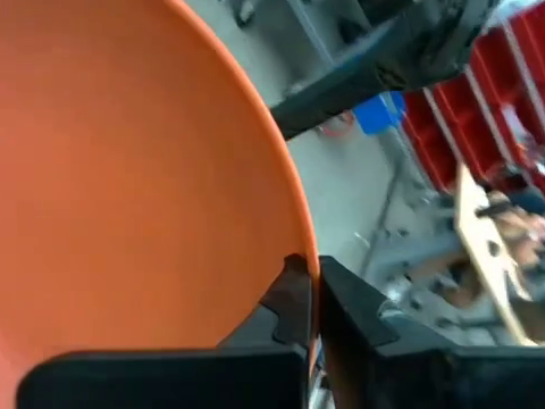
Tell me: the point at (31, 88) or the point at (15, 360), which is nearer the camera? The point at (31, 88)
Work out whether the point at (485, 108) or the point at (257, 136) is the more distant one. The point at (485, 108)
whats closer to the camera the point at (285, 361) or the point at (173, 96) The point at (285, 361)
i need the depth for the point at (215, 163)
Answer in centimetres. 11.9 cm
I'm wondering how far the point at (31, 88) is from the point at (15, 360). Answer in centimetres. 11.2 cm
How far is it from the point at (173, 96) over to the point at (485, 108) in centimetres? 339.6 cm
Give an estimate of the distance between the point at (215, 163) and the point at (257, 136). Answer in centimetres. 2.0 cm
